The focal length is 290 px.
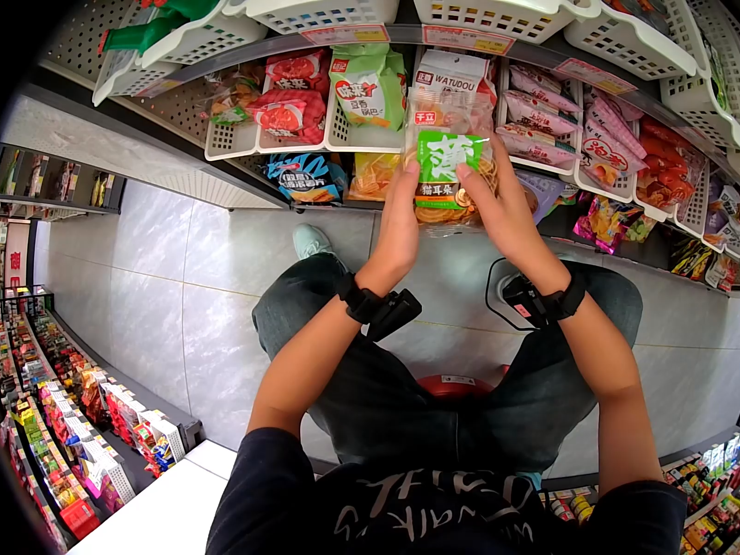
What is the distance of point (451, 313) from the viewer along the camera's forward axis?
86.0 cm

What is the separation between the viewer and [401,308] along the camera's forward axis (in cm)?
31.5

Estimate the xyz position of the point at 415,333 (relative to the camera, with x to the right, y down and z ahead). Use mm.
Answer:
(142, 175, 871)

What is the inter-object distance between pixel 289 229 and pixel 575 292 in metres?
0.876

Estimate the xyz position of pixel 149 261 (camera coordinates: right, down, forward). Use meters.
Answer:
(-1.121, -0.103, 1.103)

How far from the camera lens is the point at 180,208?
1051mm

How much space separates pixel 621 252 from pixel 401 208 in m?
0.787

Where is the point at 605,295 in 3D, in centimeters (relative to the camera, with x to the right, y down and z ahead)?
(31.8, 1.9, 29.0)

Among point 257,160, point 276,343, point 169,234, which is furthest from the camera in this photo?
point 169,234

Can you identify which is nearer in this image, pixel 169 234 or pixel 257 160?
pixel 257 160

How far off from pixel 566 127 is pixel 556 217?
1.448 feet

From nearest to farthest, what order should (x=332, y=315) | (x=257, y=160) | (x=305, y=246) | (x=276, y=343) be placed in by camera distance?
(x=332, y=315) < (x=276, y=343) < (x=257, y=160) < (x=305, y=246)

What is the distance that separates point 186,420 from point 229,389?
347mm

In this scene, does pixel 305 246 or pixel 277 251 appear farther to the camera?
pixel 277 251

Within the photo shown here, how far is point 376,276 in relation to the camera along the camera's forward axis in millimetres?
282

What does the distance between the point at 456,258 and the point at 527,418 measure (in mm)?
599

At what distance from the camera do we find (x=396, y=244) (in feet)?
0.864

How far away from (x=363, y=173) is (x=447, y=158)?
0.442 m

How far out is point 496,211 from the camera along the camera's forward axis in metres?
0.236

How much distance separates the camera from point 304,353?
298 millimetres

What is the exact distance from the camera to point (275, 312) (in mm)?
357

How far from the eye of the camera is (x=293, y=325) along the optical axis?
1.172 ft

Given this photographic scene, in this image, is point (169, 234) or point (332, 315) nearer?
point (332, 315)
